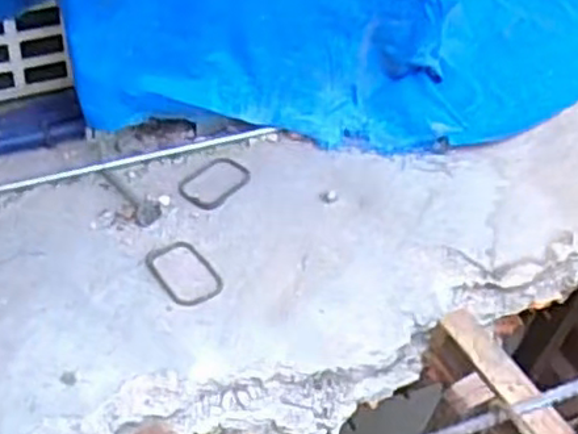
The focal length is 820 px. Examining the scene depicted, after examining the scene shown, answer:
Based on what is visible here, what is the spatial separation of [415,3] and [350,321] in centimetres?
60.1

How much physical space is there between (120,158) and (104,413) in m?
0.523

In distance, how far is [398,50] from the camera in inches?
60.54

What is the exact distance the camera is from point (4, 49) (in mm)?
1453

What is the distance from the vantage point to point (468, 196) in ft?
4.831

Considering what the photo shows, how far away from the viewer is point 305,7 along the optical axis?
142.2cm

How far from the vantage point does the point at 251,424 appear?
1162 millimetres

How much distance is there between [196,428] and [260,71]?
655 millimetres

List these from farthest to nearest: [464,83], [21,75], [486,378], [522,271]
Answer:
[464,83] → [21,75] → [522,271] → [486,378]

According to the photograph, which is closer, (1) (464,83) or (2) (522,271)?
(2) (522,271)

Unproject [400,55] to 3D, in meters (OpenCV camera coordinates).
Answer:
(0.204, -0.297, 1.542)

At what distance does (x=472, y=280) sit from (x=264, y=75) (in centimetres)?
51.3

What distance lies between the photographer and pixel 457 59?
68.30 inches

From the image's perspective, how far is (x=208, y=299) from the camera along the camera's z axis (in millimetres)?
1253

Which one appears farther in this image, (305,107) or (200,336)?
(305,107)

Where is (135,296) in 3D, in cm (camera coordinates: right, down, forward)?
(-23.6, 12.2, 124.3)

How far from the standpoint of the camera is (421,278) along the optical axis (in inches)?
52.36

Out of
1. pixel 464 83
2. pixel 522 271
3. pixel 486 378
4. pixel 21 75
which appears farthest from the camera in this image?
pixel 464 83

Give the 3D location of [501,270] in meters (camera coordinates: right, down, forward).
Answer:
(0.346, 0.088, 1.352)

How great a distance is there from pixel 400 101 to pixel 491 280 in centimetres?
40.4

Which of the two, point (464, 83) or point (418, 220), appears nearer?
point (418, 220)

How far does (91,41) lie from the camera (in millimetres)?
1249

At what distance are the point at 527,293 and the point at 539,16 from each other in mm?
782
